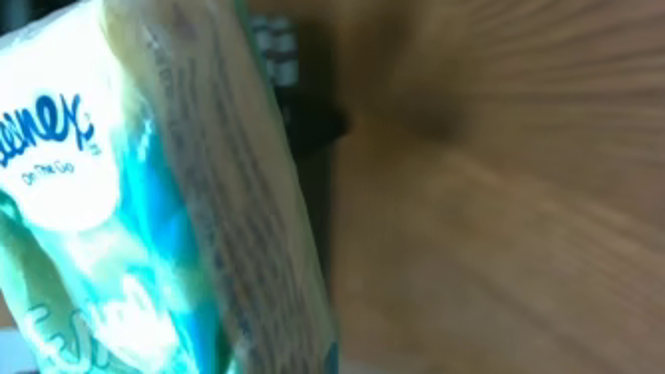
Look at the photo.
Find the distance between point 140,369 and point 78,243. Measure in centimetres. Roughly is fine.
I get 2 centimeters.
how far away is point 114,313 from point 576,34
Measure in centimetres. Roughly is fine.
Straight line: 32 centimeters.
Identify whichever of point 114,313 and point 494,349 lies farther from the camera.
It's point 494,349.
Let me know the depth of point 576,34. Measure in centimetres. Roughly is fine.
It's roughly 34 centimeters from the lens.
